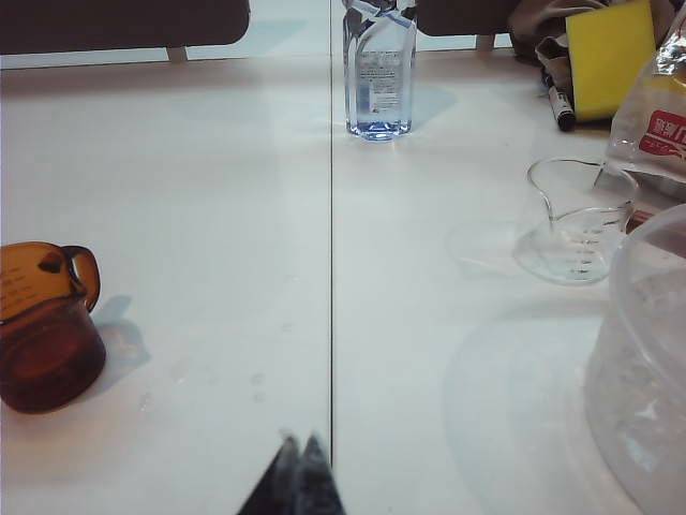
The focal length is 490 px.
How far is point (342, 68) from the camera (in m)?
0.604
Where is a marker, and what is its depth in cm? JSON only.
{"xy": [563, 112], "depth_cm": 44.9}
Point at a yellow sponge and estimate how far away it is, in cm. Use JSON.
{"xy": [611, 38], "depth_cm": 43.5}
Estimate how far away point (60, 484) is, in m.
0.205
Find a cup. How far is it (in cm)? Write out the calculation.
Position in the image: (50, 343)
Endpoints: (52, 245), (52, 409)
Size in the image = 409 - 245 = 164 px
Actual size: about 7.8 cm
Distance from the camera = focal length * actual size / size in the image = 490 * 7.8 / 164 = 23.3 cm
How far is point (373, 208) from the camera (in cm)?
36.2
